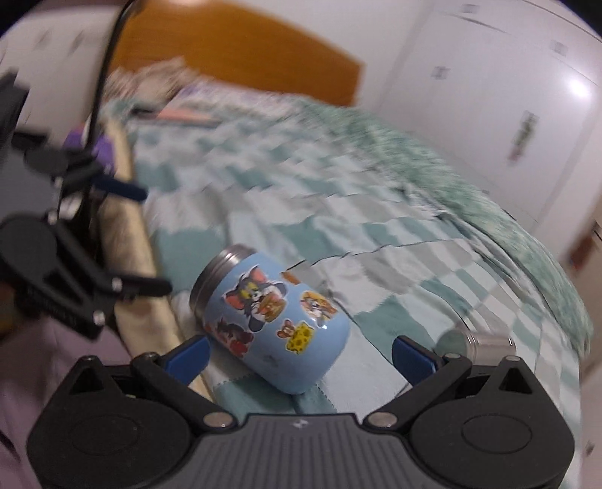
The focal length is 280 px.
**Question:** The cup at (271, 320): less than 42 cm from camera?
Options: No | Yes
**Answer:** Yes

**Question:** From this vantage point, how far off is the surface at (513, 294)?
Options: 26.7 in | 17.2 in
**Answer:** 26.7 in

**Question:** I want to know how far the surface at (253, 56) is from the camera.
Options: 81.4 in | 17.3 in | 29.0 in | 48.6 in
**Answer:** 48.6 in

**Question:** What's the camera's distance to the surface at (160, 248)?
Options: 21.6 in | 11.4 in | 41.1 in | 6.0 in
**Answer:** 11.4 in

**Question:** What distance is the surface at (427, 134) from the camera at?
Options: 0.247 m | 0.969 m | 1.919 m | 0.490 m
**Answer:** 1.919 m

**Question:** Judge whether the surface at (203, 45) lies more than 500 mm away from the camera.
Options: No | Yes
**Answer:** Yes

